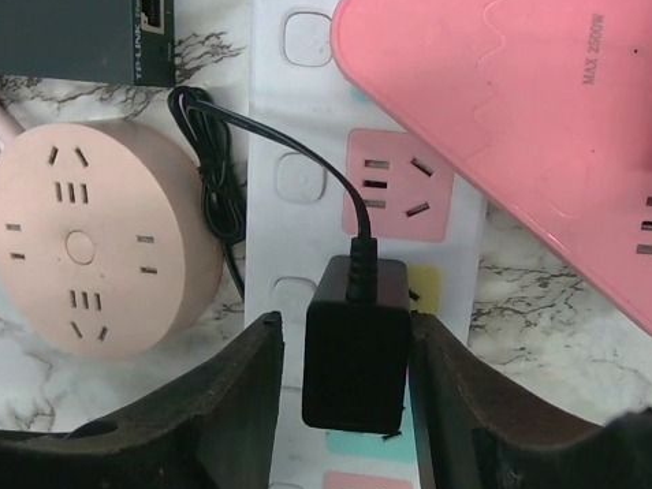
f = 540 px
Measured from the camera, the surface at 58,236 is 228 millimeters away.
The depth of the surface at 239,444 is 98 millimeters.
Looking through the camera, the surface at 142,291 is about 219 millimeters away.
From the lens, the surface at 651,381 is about 186 millimeters away.
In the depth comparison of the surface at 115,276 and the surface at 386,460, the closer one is the surface at 386,460.
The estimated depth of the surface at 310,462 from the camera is 198 millimeters.
